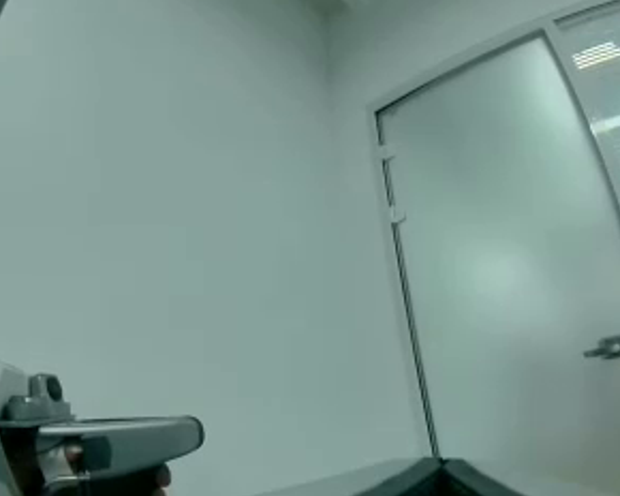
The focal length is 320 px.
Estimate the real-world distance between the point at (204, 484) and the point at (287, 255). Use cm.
approx. 82.6 centimetres
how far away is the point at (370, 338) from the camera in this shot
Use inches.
approx. 52.3 inches
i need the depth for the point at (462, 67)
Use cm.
approx. 125.6 centimetres
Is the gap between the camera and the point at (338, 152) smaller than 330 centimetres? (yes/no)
yes
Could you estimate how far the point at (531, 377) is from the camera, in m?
approx. 0.818 metres
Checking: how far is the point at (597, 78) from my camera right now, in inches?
approx. 31.4 inches
